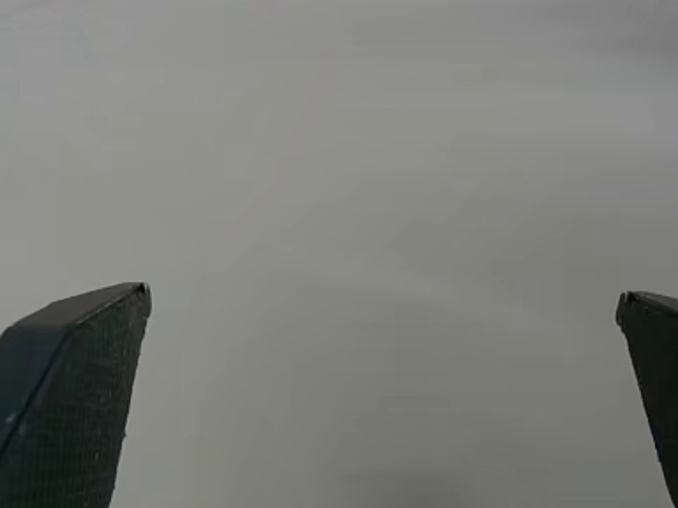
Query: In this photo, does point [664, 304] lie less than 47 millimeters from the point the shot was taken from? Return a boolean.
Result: false
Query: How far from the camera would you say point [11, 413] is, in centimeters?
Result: 6.2 centimeters
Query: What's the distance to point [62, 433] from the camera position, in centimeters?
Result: 6.8 centimeters
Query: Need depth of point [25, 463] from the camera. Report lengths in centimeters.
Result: 6.1 centimeters
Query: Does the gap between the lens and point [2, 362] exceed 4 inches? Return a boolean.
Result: false
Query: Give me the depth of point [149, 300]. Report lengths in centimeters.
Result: 10.4 centimeters
